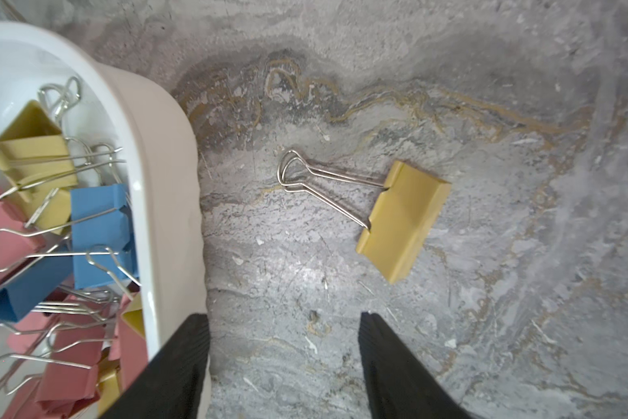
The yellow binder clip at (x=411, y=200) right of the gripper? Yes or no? yes
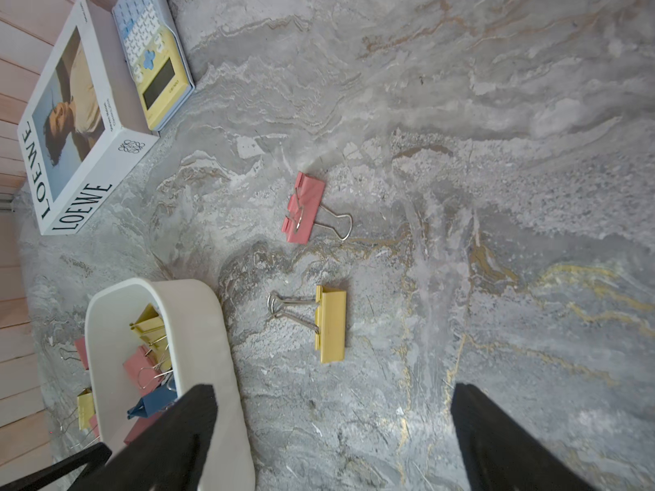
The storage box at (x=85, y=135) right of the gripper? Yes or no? no
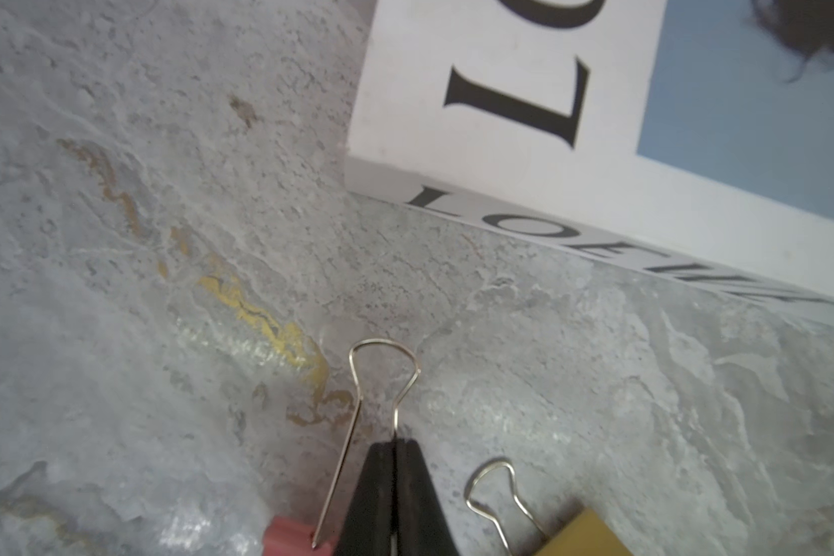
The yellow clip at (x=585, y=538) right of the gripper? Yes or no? yes
